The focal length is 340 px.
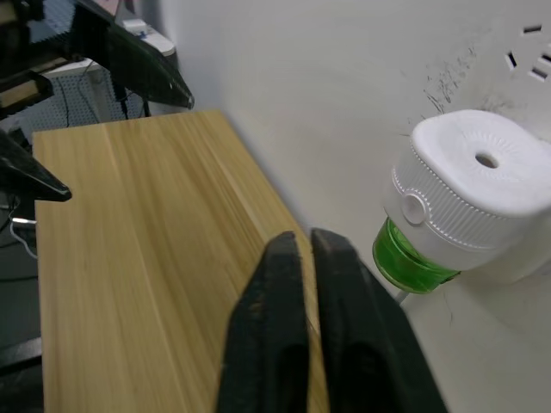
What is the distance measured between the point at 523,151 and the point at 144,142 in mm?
513

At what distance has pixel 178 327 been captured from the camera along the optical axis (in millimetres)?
330

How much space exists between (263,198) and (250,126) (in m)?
0.132

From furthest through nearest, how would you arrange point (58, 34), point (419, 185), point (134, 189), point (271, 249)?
point (134, 189) → point (58, 34) → point (419, 185) → point (271, 249)

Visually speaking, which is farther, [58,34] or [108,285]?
[108,285]

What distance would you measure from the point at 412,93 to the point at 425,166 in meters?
0.138

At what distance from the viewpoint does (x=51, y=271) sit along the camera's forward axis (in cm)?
35.4

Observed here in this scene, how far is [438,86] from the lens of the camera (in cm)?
22.0

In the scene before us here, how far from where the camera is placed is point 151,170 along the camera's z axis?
48.9cm

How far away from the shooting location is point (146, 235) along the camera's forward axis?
0.405 m

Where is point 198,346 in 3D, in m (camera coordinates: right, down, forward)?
(-0.074, 0.134, 0.320)

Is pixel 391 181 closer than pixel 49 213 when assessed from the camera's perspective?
Yes

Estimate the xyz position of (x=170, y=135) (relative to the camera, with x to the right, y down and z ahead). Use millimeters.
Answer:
(-175, -118, 556)

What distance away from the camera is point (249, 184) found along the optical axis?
49.6 cm

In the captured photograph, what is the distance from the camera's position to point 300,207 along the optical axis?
452mm

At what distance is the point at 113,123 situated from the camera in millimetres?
561

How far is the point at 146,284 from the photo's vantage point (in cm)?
35.8

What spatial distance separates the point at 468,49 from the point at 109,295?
1.219 feet

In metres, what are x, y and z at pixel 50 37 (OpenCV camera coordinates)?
(-0.112, -0.085, 0.165)

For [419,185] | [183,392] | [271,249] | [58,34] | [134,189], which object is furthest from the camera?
[134,189]

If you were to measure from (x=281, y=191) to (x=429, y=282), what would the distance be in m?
0.334

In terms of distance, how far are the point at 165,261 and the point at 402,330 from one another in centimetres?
35.4
